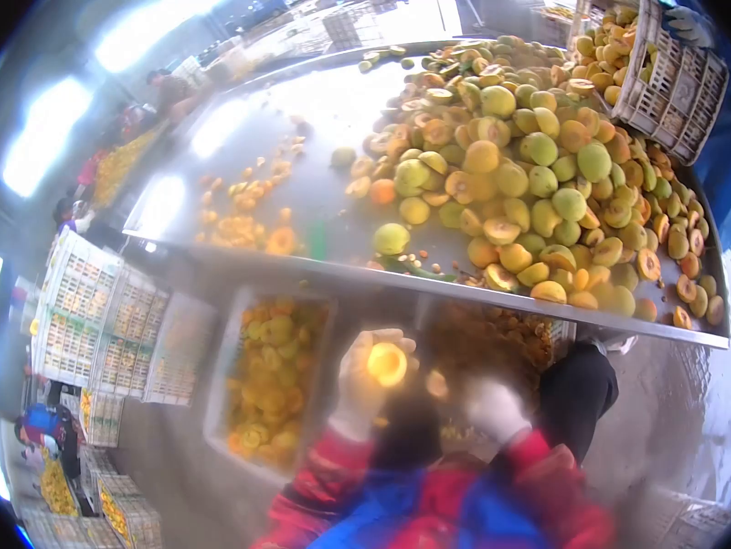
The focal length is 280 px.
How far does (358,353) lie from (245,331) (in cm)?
58.5

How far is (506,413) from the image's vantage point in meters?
0.318

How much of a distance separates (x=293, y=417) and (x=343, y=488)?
41.0 cm

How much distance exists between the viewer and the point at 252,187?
0.782 meters

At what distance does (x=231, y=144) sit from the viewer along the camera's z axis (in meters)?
1.458

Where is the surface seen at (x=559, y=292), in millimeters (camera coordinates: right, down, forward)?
(284, 25, 341)

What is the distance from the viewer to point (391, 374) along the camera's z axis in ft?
1.170

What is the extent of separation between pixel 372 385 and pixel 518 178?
0.399 m

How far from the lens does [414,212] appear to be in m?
0.538

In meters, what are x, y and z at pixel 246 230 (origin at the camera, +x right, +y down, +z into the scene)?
(-0.317, -0.117, 0.695)

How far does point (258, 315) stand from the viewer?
2.601 feet

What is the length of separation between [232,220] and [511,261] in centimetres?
71.9

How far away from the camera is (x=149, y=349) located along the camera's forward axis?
0.846m

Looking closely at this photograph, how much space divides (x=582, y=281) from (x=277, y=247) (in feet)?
1.976

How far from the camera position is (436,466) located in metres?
0.346

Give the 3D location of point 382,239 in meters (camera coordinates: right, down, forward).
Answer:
(0.030, -0.063, 0.510)

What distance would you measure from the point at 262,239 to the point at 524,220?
0.583 m

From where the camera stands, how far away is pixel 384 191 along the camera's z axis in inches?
22.27
